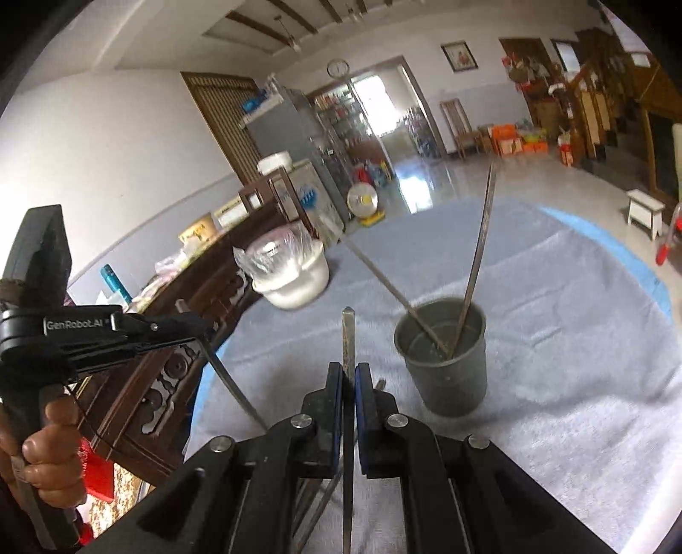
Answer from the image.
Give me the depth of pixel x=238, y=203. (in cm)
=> Its depth is about 165.6cm.
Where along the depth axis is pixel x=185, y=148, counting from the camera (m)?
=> Somewhere near 1.636m.
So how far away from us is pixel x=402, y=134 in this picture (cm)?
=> 392.9cm, roughly.
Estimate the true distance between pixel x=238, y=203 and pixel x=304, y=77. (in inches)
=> Roughly 134.7in.
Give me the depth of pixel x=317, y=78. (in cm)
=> Pixel x=317, y=78 sits about 318.7cm away.
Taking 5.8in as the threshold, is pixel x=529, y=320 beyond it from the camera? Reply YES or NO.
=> YES.
